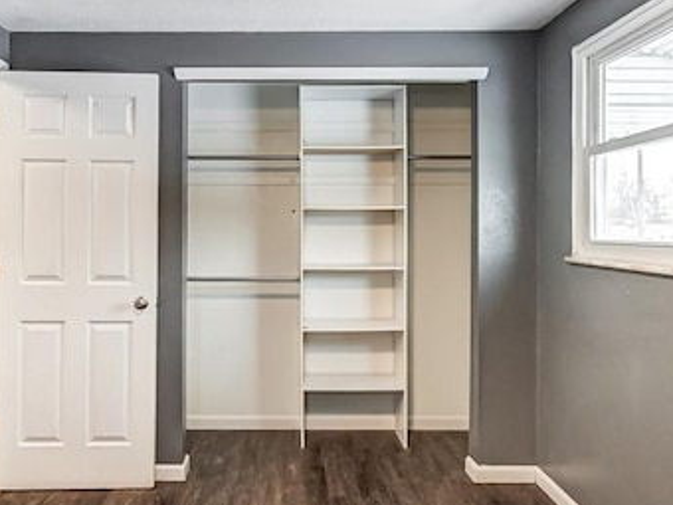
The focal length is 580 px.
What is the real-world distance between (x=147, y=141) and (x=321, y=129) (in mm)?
1197

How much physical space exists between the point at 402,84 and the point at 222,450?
240cm

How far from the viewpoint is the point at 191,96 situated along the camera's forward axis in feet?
11.8

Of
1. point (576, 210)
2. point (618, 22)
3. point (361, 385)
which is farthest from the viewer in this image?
point (361, 385)

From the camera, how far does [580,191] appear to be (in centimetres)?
277

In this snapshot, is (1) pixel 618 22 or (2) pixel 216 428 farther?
(2) pixel 216 428

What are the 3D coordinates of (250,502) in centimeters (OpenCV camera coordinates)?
(-43, 122, 293)

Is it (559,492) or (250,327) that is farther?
(250,327)

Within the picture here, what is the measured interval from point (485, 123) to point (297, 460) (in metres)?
2.17

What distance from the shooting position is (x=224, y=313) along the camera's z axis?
380cm

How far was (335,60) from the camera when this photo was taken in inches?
120

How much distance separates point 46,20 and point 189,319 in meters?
1.96

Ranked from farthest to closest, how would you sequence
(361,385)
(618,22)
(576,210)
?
(361,385), (576,210), (618,22)

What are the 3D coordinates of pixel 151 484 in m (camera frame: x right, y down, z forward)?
(-0.96, 1.19, 3.02)

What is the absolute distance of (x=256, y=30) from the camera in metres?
2.99

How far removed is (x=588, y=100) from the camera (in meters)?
2.72

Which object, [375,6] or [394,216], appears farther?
[394,216]

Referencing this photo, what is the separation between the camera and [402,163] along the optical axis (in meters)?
3.51

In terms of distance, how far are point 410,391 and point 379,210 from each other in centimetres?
120

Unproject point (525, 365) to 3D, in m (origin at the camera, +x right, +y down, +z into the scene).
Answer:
(1.00, 0.59, 3.22)

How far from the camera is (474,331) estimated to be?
10.6 feet

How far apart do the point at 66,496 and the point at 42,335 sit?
810mm

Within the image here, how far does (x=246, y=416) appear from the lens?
3843 millimetres
